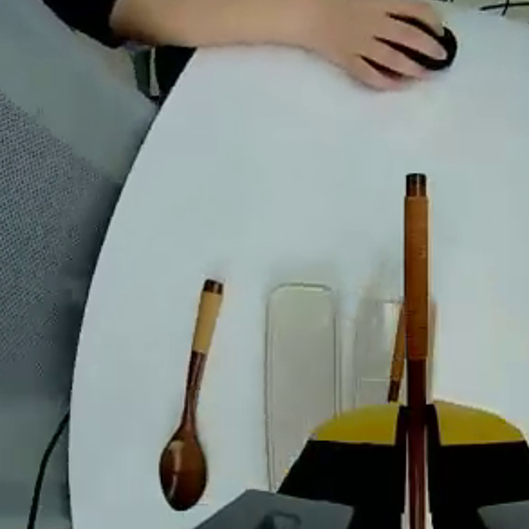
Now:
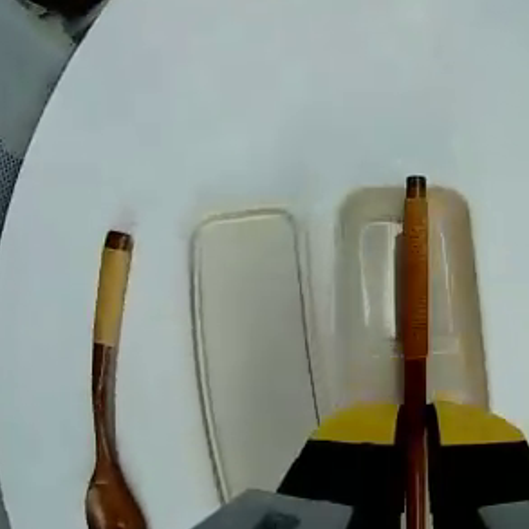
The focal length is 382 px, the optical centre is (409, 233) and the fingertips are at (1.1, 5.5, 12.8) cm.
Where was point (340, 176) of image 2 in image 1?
[365, 267]
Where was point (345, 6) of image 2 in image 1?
[379, 120]
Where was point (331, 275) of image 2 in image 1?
[355, 333]
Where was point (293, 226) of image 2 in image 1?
[333, 300]
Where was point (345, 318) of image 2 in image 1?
[361, 364]
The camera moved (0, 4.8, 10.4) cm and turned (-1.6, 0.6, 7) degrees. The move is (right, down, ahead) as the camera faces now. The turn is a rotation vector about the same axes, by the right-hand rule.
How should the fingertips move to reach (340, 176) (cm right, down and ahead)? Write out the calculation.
Match in image 1: (365, 267)
Lens distortion: small
Corrected for the turn = (365, 267) rotated by (1.6, -0.6, -7) degrees = (365, 262)
Disparity in y = 262 − 176 = 86 px
Pixels from centre = 262 − 233 = 29 px
Depth = (focal length × move down − pixels from centre × move ahead) ÷ disparity = (382 × 4.8 − 29 × 10.4) ÷ 86 = (1833.6 − 301.6) ÷ 86 = 1532 ÷ 86 = 17.8 cm
Right of the camera = (x − centre x) × depth ÷ focal length = (340 − 409) × 17.8 ÷ 382 = -3.2 cm
Down from the camera = (y − centre y) × depth ÷ focal length = (176 − 233) × 17.8 ÷ 382 = -2.7 cm
Offset = (right, down, depth) − fingertips = (-3.2, -2.7, 17.8) − (1.1, 5.5, 12.8) = (-4.3, -8.2, 5.0) cm
Is that point where the fingertips would close? no
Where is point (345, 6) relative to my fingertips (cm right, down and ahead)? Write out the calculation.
Match in image 1: (379, 120)
Lens distortion: too large to triangulate
Depth ≈ 20.7 cm
Right of the camera ≈ -4.0 cm
Down from the camera ≈ -14.3 cm
Offset = (right, down, depth) − fingertips = (-4.0, -14.3, 20.7) − (1.1, 5.5, 12.8) = (-5.1, -19.8, 7.9) cm
Is that point where the fingertips would close? no
